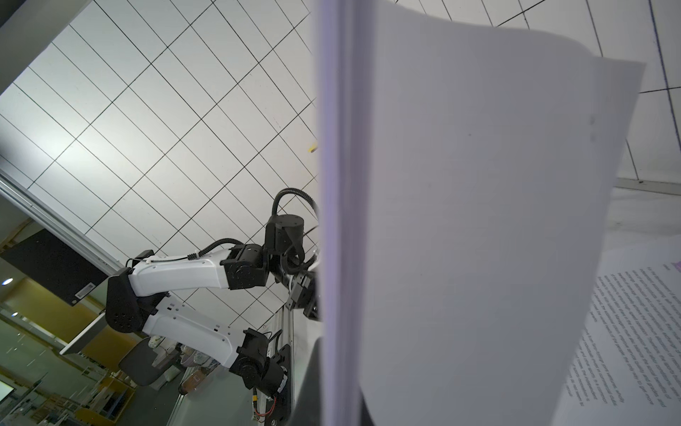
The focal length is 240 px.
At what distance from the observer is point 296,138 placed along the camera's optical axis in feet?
2.447

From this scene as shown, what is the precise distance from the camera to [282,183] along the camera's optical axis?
0.769 meters

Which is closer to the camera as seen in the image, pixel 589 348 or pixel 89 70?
pixel 589 348

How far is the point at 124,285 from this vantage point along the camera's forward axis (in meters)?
0.443

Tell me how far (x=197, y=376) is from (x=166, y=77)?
925 mm

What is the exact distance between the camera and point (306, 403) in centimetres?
6.2

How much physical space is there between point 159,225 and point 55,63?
0.438m

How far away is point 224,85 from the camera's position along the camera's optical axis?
0.675 m

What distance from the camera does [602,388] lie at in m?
0.256

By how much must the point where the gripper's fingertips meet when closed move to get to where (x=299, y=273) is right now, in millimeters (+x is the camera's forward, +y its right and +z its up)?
(313, -55, -47)

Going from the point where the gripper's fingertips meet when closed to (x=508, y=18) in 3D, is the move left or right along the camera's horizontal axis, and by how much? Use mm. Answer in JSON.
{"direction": "right", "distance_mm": 290}

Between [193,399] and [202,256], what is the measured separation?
2.198 feet

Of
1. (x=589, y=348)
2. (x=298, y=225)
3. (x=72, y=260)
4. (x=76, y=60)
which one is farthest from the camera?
(x=72, y=260)

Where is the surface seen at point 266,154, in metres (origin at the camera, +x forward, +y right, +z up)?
(0.739, -0.198, 0.167)

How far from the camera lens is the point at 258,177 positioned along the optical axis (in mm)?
750

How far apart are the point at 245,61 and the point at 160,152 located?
0.341m

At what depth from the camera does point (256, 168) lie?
74.2 cm

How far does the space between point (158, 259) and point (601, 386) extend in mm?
677

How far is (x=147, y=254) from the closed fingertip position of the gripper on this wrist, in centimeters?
59.3

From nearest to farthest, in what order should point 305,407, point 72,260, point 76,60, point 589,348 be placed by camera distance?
1. point 305,407
2. point 589,348
3. point 76,60
4. point 72,260

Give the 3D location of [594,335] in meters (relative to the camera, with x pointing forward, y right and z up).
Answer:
(0.287, 0.319, -0.138)

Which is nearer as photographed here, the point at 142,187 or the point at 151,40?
the point at 151,40

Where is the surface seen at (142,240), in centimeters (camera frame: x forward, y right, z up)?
(72.4, -57.2, -7.9)

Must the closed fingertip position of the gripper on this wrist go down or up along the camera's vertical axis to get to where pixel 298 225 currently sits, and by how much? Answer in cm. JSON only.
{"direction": "up", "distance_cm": 2.9}

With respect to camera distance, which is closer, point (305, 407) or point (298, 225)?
point (305, 407)

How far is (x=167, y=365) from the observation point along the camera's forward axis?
126.4cm

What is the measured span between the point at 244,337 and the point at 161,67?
26.96 inches
